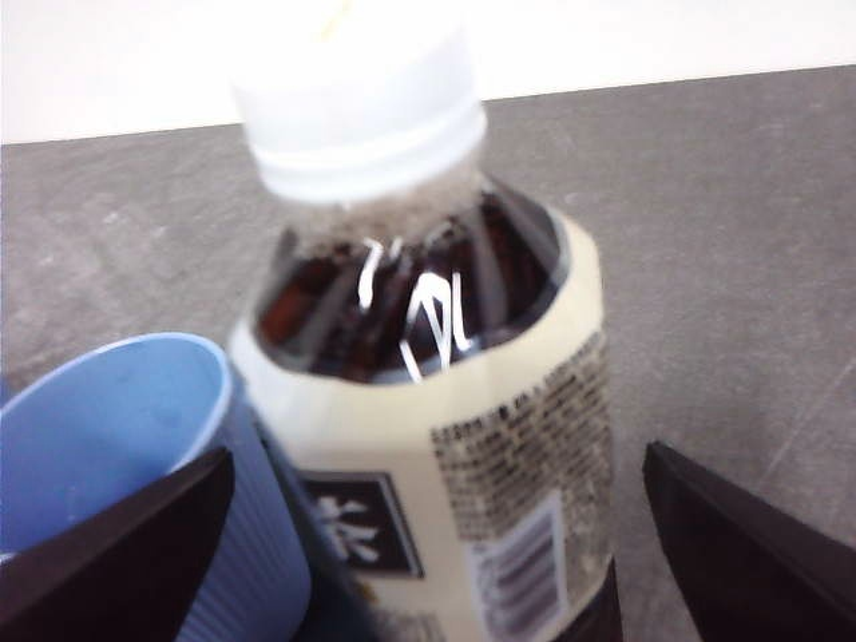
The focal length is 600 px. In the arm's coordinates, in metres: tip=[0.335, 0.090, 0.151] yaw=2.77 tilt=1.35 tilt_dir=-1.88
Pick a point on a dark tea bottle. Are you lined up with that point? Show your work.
Dark tea bottle: pixel (428, 388)
Going straight down, the gripper lands at: (443, 463)
Offset right in the image ≈ 0.008 m, ignoring height (the point only appears left of the landing spot because of the viewpoint)
Offset up in the image ≈ -0.023 m, ignoring height (the point only appears above the landing spot because of the viewpoint)
Image right, in the arm's axes = (cos(yaw), sin(yaw)) = (cos(2.77), sin(2.77)) = (-0.932, 0.363)
Image up, in the arm's axes = (-sin(yaw), cos(yaw)) = (-0.363, -0.932)
Move = offset right * image right + offset up * image up = 0.008 * (-0.932, 0.363) + (-0.023) * (-0.363, -0.932) = (0.001, 0.024) m
Goal = tip + move = (0.335, 0.090) + (0.001, 0.024) = (0.336, 0.114) m
Distance to move = sqrt(0.001^2 + 0.024^2) = 0.024 m
Lined up (within 0.02 m)? 0.024 >= 0.02, so no
